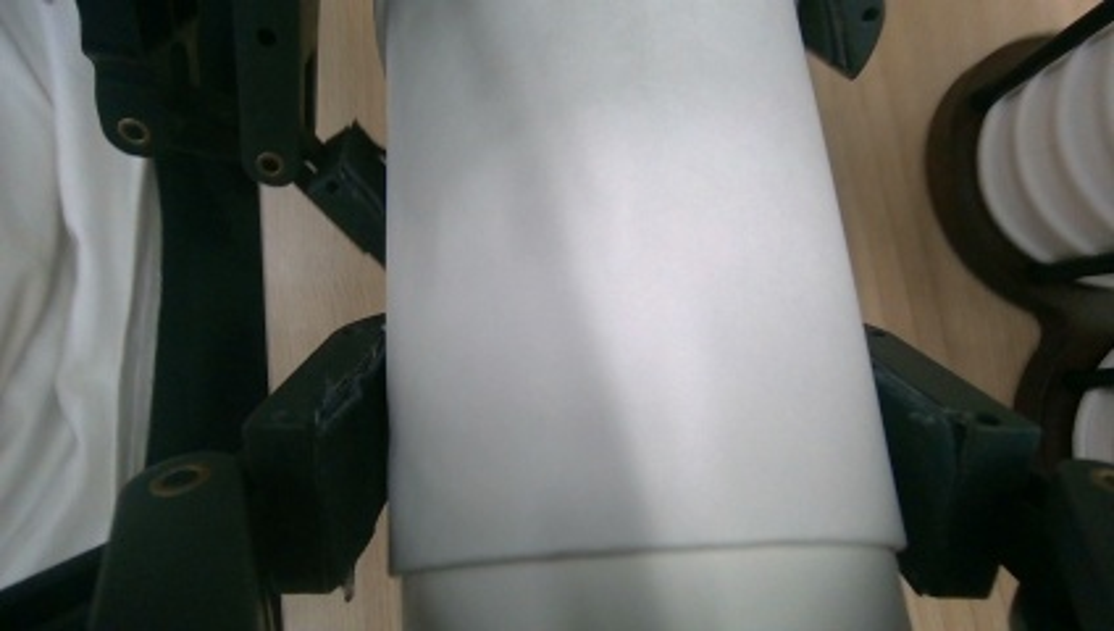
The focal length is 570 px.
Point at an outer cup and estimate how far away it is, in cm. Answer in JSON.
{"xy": [618, 264], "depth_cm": 6.3}
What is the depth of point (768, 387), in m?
0.063
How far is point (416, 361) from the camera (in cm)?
7.1
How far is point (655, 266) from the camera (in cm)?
6.3
